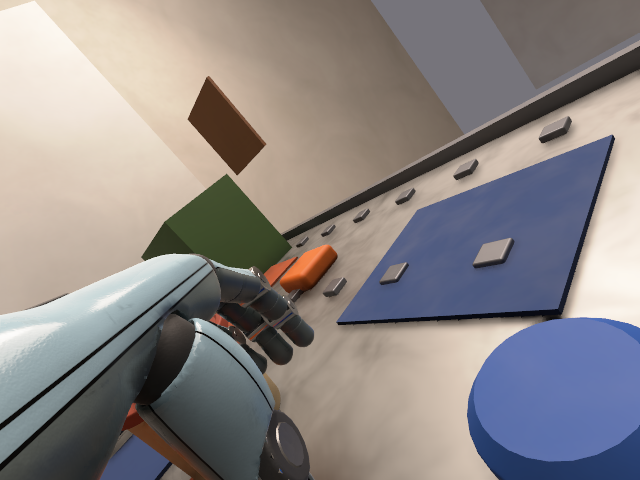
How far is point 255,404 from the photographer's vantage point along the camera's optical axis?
0.104m

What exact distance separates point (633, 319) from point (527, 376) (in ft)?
0.201

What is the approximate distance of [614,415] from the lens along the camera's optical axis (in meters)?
0.111

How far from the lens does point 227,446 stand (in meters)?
0.098

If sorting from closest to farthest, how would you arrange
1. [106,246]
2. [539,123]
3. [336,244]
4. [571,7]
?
[539,123] → [336,244] → [106,246] → [571,7]

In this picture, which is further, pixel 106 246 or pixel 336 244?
pixel 106 246

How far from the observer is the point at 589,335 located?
0.137 meters

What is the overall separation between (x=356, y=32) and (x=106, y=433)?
2836mm

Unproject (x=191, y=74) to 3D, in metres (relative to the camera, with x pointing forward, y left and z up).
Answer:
(1.790, 0.623, 0.803)

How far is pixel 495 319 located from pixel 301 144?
1.928 m

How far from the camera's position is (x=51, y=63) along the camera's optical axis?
1080 mm

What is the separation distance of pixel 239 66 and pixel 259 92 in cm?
16.3

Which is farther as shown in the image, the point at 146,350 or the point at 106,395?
the point at 146,350

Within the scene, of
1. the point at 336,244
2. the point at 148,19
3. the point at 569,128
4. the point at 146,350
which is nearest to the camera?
the point at 146,350

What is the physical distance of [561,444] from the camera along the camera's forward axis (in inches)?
4.51

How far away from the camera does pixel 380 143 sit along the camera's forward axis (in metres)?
2.378

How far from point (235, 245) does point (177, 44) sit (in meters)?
1.489

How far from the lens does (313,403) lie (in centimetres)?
27.6

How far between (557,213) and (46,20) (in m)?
1.441

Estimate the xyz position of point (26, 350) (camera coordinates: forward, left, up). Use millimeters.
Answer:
(60, 48, -18)

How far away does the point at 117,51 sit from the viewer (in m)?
1.628

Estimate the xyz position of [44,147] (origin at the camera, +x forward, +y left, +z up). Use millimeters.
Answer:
(1025, 765, 257)

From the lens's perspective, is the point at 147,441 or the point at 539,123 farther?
the point at 539,123
